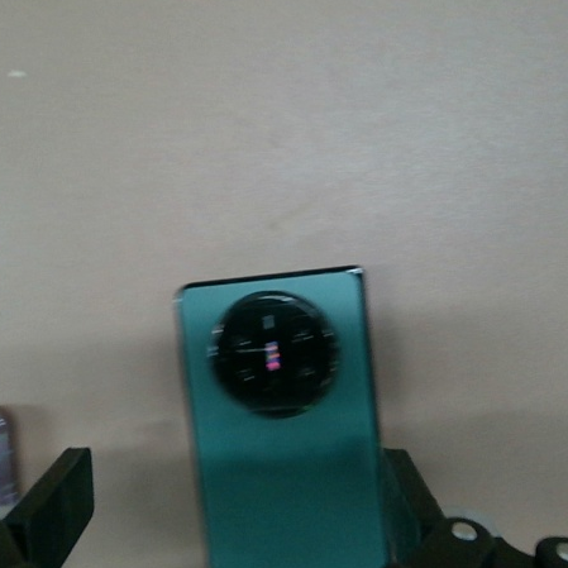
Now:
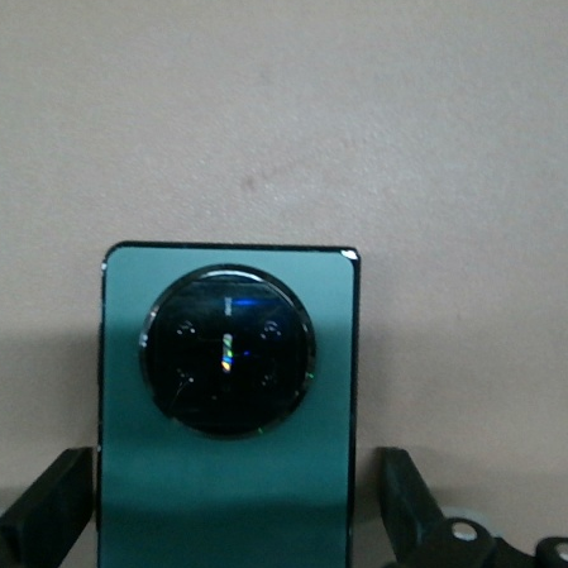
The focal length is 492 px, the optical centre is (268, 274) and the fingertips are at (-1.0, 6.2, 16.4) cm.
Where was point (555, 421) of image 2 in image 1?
[546, 378]
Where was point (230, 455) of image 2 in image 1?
[284, 429]
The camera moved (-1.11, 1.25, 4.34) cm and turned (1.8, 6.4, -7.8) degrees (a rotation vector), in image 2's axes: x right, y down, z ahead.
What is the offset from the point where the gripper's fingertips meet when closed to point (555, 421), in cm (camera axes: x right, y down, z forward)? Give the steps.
Same point in image 1: (546, 378)
Lens distortion: small
Without the rotation = (546, 378) rotated by (-1.8, -6.4, 7.8) degrees = (463, 420)
Parallax in x = 463 − 555 = -92 px
Pixels from centre = 463 − 268 = 195 px
Depth = (focal length × move right − pixels from centre × move ahead) ÷ parallax = (492 × (-1.11) − 195 × 4.34) ÷ (-92) = (-546.12 − 846.3) ÷ (-92) = -1392.42 ÷ (-92) = 15.1 cm
Right of the camera = (x − centre x) × depth ÷ focal length = (555 − 268) × 15.1 ÷ 492 = 8.8 cm
Down from the camera = (y − centre y) × depth ÷ focal length = (421 − 274) × 15.1 ÷ 492 = 4.5 cm
From the fingertips = (right, down, depth) − fingertips = (8.8, 4.5, 15.1) − (-1.0, 6.2, 16.4) = (9.8, -1.7, -1.3) cm
Between the fingers? no
